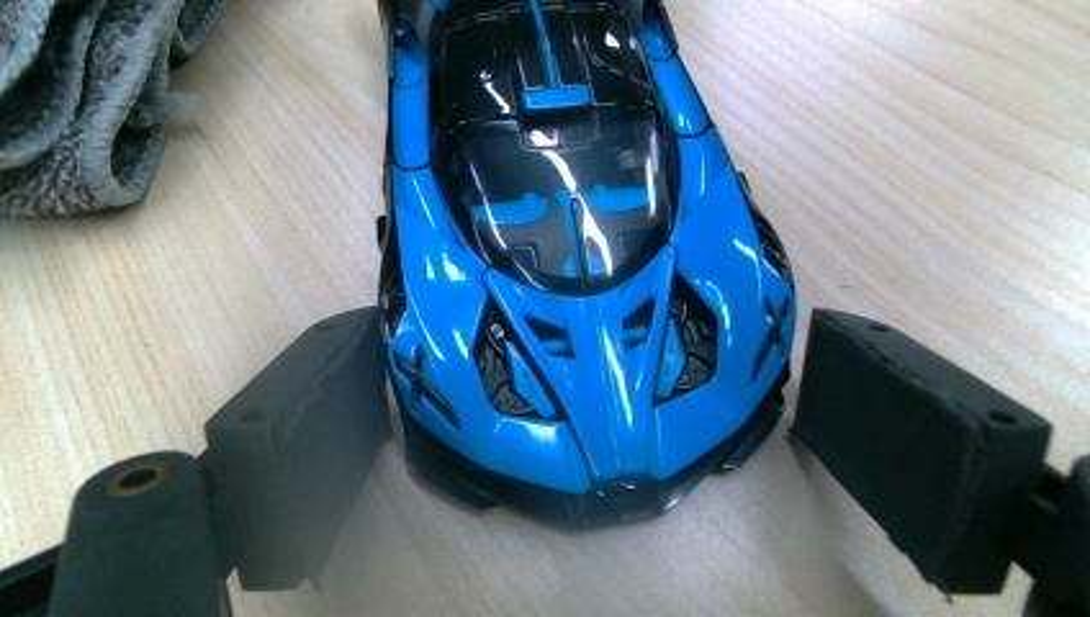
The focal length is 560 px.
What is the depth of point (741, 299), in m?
0.09
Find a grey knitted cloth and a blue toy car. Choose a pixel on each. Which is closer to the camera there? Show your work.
Grey knitted cloth: at (88, 50), depth ~ 11.7 cm
Blue toy car: at (587, 289), depth ~ 8.8 cm
Compare the depths: 8.8 < 11.7
Answer: blue toy car
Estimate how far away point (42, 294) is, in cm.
11.7
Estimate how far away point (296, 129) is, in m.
0.14
